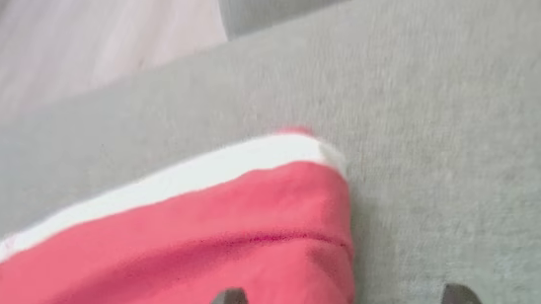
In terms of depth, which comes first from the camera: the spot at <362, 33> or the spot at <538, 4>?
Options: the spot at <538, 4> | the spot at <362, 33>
the spot at <538, 4>
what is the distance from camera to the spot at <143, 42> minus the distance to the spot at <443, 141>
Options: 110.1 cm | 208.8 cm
110.1 cm
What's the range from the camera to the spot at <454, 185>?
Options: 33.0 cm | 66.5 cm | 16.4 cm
16.4 cm
